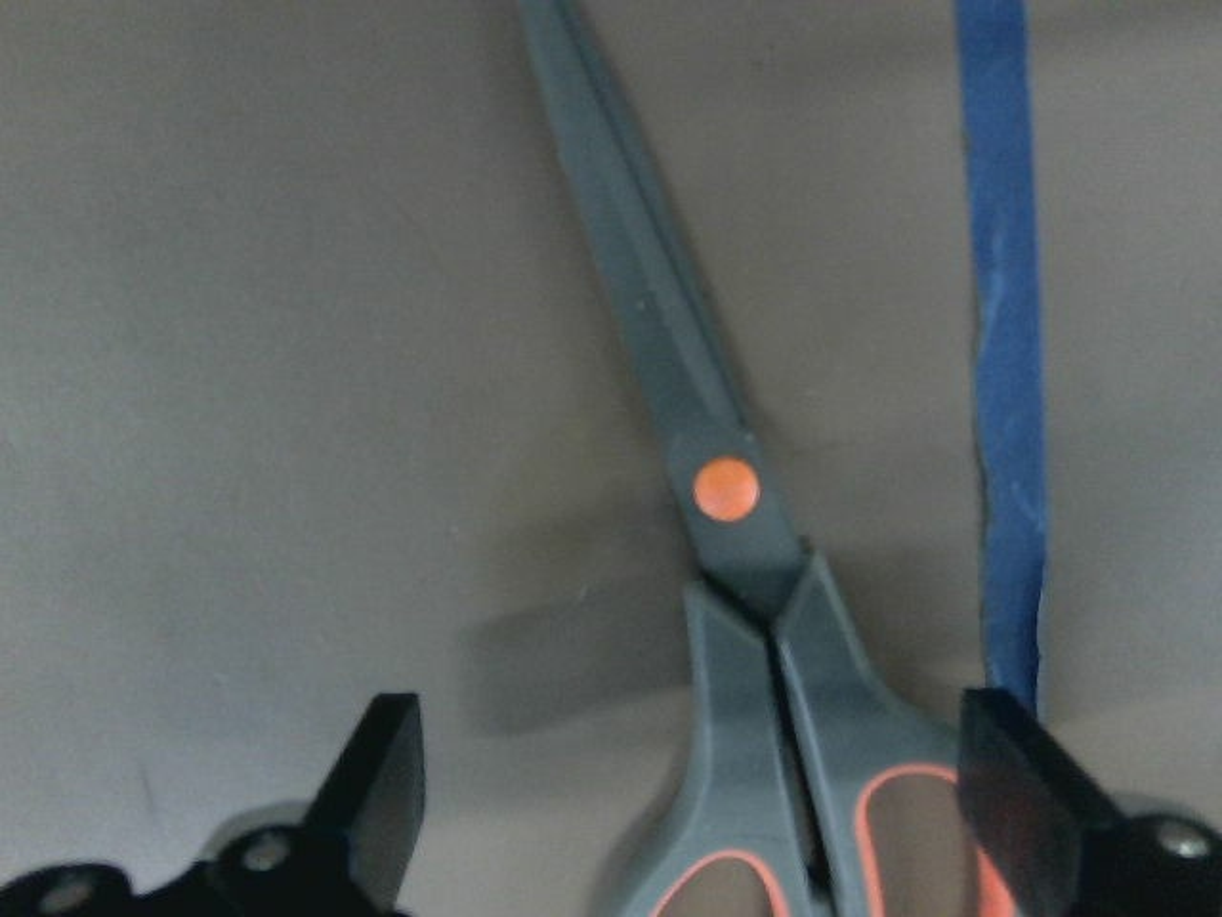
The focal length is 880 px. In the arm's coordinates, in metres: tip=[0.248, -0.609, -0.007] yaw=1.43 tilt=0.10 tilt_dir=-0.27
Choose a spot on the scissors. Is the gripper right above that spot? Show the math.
Scissors: pixel (787, 682)
Where the gripper would land: (684, 778)
Gap right in the image ≈ 0.016 m
Gap up in the image ≈ 0.025 m
Image right, in the arm's axes = (cos(yaw), sin(yaw)) = (cos(1.43), sin(1.43)) = (0.140, 0.990)
Image up, in the arm's axes = (-sin(yaw), cos(yaw)) = (-0.990, 0.140)
Move = gap right · image right + gap up · image up = 0.016 · (0.140, 0.990) + 0.025 · (-0.990, 0.140) = (-0.023, 0.019) m
Goal = tip + move = (0.248, -0.609) + (-0.023, 0.019) = (0.225, -0.590) m
Distance to move = √((-0.023)² + 0.019²) = 0.030 m
Lined up (within 0.02 m)? 0.030 ≥ 0.02, so no
